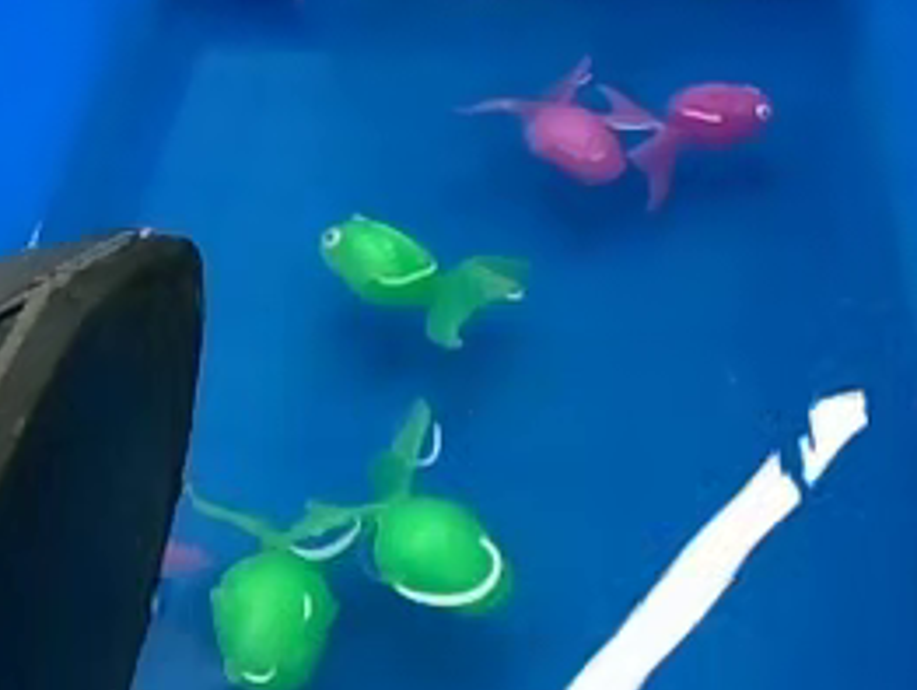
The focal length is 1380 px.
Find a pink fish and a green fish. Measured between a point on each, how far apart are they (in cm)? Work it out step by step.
Pink fish: at (712, 117), depth ~ 30.1 cm
Green fish: at (386, 267), depth ~ 26.2 cm
Offset across the image ~ 7.5 cm
Depth offset = 30.1 - 26.2 = 3.9 cm
Distance = sqrt(offset across the image**2 + depth offset**2) = sqrt(7.5**2 + 3.9**2) = 8.5 cm
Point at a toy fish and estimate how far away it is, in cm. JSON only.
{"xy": [565, 134], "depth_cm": 29.5}
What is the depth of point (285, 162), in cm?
30.4
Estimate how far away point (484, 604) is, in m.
0.227
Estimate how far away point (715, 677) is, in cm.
22.4
